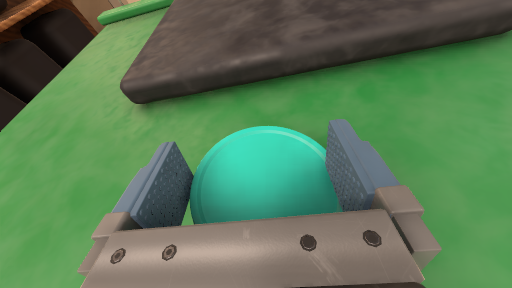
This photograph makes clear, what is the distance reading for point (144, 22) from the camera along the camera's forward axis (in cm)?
61.6

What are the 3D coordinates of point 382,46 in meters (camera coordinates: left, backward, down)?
(-0.161, -0.248, -0.124)

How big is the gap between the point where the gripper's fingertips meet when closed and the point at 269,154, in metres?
0.020

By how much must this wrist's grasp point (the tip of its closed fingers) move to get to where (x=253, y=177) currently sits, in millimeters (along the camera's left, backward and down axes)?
(0, -5, 17)

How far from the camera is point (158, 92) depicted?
1.007 feet

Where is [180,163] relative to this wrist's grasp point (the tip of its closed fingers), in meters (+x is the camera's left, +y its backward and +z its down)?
(0.048, 0.004, 0.006)

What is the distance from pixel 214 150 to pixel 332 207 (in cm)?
9.0

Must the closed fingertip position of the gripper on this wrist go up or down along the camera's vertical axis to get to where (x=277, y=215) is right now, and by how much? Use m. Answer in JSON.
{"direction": "down", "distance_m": 0.038}

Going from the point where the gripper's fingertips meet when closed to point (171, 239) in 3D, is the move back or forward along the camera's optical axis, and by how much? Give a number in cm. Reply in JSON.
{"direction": "back", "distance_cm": 6.6}

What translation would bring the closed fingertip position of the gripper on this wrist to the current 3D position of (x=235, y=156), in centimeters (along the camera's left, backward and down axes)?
(1.4, -1.5, 0.3)

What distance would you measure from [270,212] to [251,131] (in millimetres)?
66

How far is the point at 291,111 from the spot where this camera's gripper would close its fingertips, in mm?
139

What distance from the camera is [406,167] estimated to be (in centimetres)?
18.0

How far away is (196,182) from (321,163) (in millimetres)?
89

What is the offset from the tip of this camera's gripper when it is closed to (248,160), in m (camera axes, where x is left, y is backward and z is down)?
(0.004, -0.013, 0.006)

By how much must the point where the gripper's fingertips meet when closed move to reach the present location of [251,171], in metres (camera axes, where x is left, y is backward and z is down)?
(0.002, -0.008, 0.013)

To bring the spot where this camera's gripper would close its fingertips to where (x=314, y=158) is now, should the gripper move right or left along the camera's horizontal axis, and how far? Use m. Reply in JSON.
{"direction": "right", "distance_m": 0.044}

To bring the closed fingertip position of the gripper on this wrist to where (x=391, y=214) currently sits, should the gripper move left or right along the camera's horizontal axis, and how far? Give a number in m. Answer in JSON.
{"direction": "right", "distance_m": 0.047}

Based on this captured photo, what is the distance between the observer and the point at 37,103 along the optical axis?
445 millimetres

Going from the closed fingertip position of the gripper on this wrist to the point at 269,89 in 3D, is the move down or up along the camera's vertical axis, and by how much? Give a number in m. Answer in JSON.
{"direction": "up", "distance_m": 0.087}
